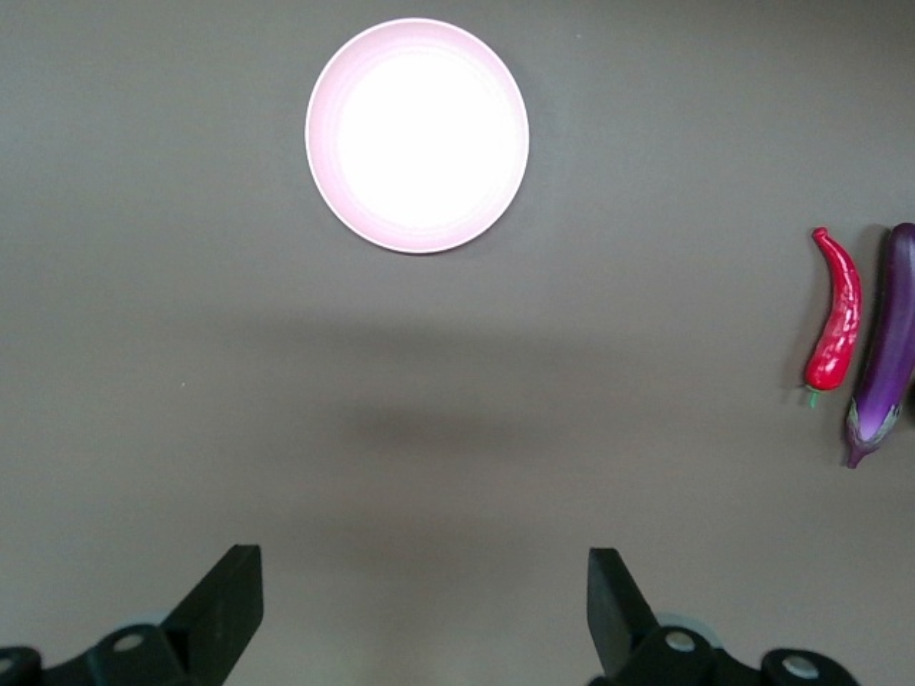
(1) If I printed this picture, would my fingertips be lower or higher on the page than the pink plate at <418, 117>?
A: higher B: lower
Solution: B
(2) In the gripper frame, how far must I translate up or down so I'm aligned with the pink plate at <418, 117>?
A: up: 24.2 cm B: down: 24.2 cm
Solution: A
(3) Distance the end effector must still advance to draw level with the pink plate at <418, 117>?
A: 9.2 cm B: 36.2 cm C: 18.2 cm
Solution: B
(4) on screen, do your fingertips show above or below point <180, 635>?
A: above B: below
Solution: A
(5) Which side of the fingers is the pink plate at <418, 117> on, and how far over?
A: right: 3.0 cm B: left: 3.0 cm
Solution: B
